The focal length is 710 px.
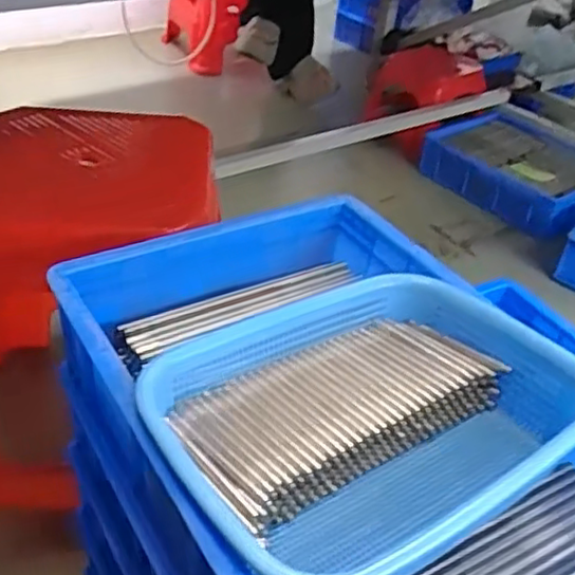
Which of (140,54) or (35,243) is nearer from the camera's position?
(35,243)

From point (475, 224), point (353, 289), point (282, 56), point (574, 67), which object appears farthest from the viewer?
point (574, 67)

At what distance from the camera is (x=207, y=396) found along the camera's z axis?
49.2cm

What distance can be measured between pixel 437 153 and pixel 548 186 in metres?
0.27

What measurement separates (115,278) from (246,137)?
1564mm

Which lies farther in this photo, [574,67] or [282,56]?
[574,67]

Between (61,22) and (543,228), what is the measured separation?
1.41m

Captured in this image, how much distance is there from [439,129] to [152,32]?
1114 mm

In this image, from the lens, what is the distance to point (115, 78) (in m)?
2.08

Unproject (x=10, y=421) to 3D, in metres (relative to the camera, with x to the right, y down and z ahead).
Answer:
(-0.448, 0.216, 1.109)

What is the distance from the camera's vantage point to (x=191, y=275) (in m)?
0.62

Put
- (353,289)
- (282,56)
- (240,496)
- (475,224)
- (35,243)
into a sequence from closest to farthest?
(240,496), (353,289), (35,243), (475,224), (282,56)

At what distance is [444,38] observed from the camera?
6.818 ft

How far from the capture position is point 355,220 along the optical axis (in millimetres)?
663

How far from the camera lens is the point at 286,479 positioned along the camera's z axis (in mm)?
448

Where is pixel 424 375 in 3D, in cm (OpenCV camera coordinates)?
(10.3, 6.7, 55.0)

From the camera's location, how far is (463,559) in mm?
457

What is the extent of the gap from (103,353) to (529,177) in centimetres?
144.2

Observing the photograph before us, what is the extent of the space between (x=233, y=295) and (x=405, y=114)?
1.26m

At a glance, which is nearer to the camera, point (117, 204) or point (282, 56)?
point (117, 204)

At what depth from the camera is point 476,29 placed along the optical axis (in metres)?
2.14

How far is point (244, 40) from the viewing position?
188.8 centimetres

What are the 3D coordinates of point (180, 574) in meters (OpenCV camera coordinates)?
(-0.070, 0.187, 0.459)
